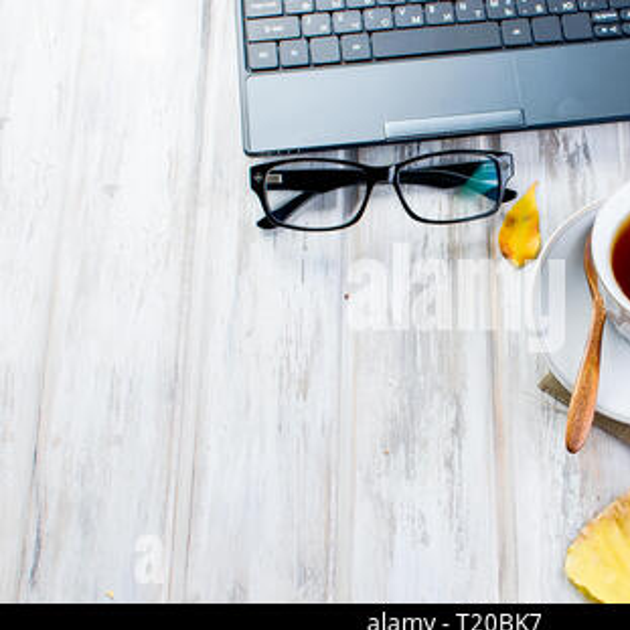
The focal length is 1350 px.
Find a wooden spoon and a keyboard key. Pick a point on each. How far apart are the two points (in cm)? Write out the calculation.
Wooden spoon: at (588, 365), depth: about 69.4 cm
Keyboard key: at (436, 39), depth: about 75.4 cm
Offset in the image plane: about 19.6 cm
Depth offset = 75.4 - 69.4 = 6.0 cm
Total distance = sqrt(offset in the image plane^2 + depth offset^2) = sqrt(19.6^2 + 6.0^2) = 20.5 cm
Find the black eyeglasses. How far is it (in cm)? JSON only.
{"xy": [357, 181], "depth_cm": 75.3}
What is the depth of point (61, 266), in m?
0.758
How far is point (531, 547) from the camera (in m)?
0.728
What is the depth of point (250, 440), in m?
0.737
